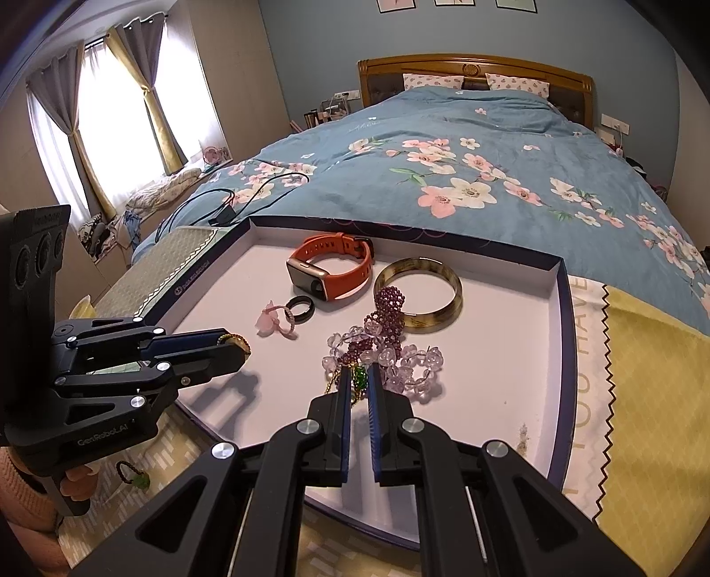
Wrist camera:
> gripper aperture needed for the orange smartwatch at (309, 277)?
About 6.6 centimetres.
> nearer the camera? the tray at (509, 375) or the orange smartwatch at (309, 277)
The nearer one is the tray.
